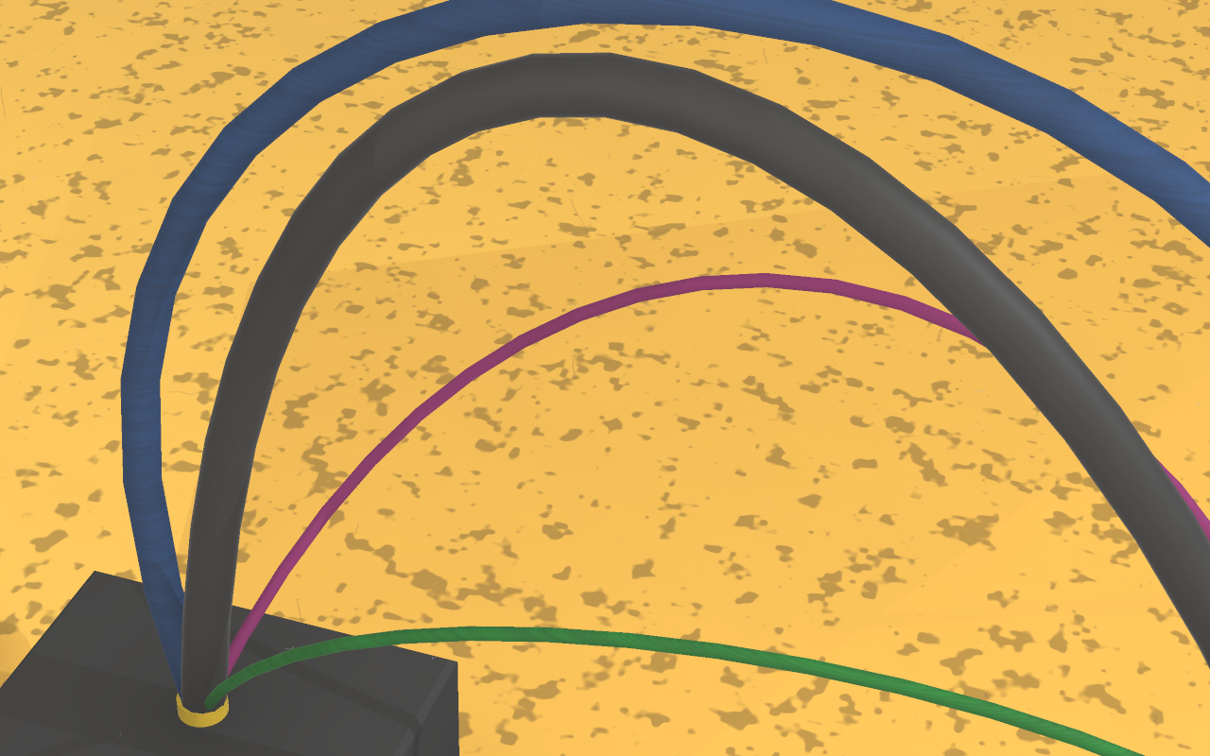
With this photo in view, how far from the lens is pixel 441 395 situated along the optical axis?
0.652 meters

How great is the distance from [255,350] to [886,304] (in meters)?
0.157

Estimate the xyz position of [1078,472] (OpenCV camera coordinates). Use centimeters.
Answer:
(17.5, 3.5, 85.0)

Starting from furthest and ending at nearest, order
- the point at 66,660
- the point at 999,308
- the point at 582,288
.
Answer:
the point at 582,288 → the point at 66,660 → the point at 999,308

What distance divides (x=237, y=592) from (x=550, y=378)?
0.166m

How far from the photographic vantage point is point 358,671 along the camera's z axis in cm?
67.4

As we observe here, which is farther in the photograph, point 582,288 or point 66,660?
point 582,288

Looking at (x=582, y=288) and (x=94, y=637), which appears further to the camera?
(x=582, y=288)

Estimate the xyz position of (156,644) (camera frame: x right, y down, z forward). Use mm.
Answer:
(-133, 79, 682)

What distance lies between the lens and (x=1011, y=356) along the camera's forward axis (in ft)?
1.494

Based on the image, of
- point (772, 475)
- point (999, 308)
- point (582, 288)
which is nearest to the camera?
point (999, 308)

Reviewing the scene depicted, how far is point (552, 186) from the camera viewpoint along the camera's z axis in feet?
3.306

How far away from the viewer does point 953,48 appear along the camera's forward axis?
1.613 ft

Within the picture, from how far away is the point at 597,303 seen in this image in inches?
24.57

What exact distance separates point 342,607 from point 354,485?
0.126 metres

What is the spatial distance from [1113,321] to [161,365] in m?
0.459

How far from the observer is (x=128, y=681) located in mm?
668

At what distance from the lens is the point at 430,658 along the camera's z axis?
0.679 m

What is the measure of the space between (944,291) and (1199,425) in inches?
17.88

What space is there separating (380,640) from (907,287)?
0.452 meters

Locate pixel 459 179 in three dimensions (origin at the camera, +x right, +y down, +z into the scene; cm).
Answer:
(-6.4, -8.8, 101.1)

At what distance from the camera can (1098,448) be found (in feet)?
1.518

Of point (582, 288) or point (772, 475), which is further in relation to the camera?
point (582, 288)
